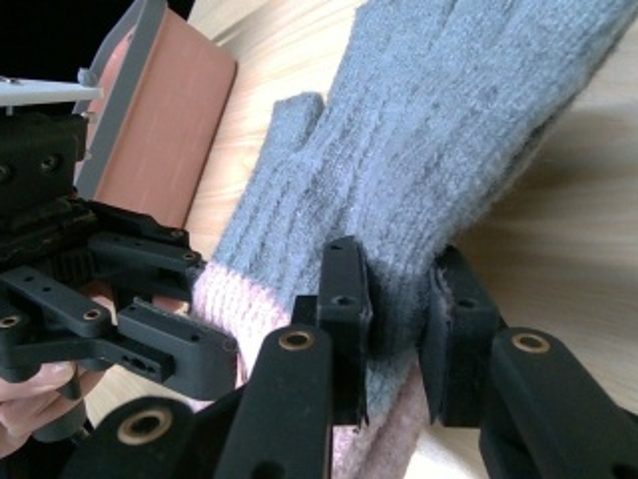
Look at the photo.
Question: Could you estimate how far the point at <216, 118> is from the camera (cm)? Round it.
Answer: 39 cm.

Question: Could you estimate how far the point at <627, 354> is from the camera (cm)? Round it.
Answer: 11 cm.

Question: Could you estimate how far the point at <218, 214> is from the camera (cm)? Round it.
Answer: 34 cm.

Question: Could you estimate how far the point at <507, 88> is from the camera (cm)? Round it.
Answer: 8 cm.

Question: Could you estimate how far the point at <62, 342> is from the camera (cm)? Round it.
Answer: 14 cm.

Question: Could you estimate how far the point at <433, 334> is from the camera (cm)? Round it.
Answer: 8 cm.

